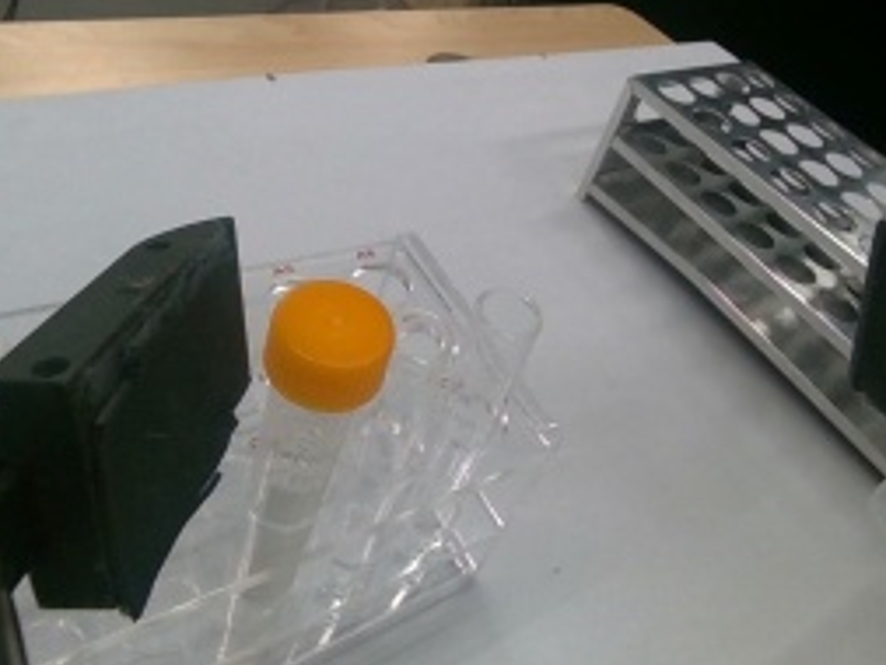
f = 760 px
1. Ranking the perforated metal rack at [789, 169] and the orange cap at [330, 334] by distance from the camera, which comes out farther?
The perforated metal rack
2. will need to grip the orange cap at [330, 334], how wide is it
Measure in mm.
19 mm
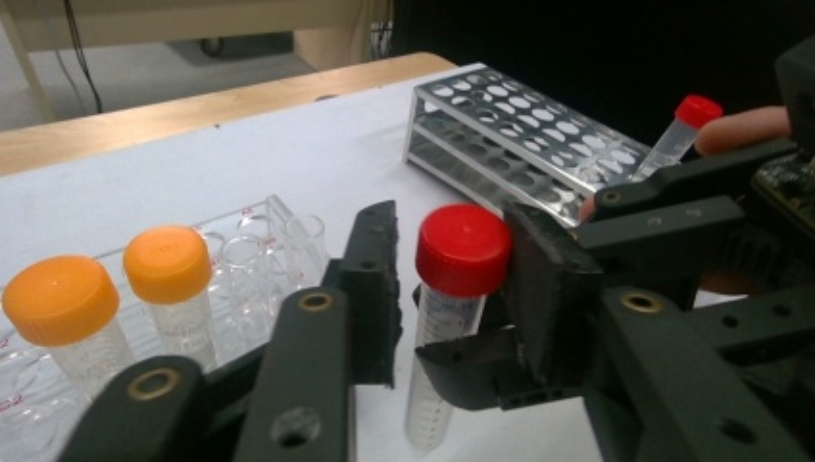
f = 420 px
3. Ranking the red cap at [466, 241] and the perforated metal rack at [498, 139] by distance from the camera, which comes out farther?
The perforated metal rack
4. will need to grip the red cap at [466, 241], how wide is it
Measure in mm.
20 mm
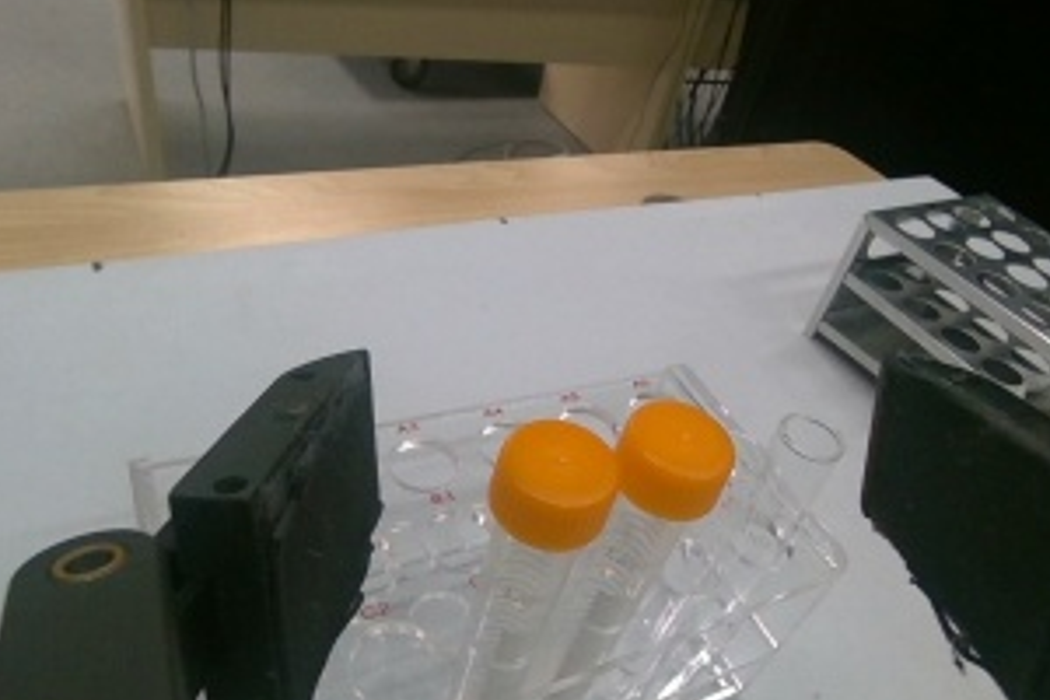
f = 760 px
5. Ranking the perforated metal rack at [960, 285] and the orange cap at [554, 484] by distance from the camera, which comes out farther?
The perforated metal rack
